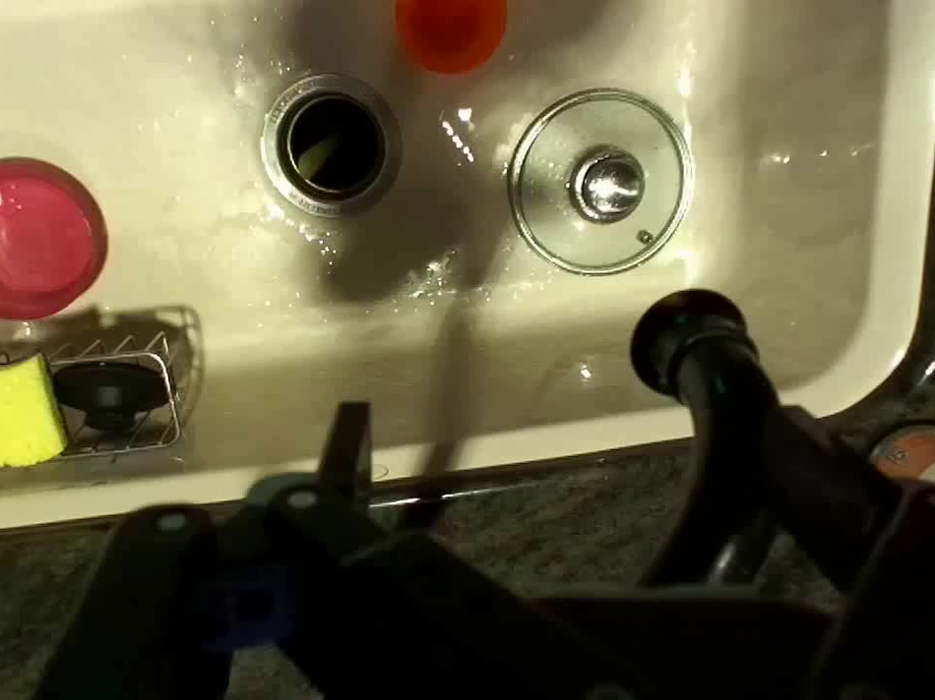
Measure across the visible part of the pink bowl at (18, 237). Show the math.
Real size ≈ 12.7 cm
Edges: (15, 158), (15, 320)
Apparent size = 320 − 158 = 162 px
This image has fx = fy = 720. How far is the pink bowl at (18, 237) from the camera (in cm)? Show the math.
Depth = focal length × real size ÷ apparent size = 720 × 12.7 ÷ 162 = 56.4 cm
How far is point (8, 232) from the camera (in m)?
0.584
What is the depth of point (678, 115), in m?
0.598
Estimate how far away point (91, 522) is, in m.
0.472
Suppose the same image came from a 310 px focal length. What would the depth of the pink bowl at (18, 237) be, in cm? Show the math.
Depth = focal length × real size ÷ apparent size = 310 × 12.7 ÷ 162 = 24.3 cm
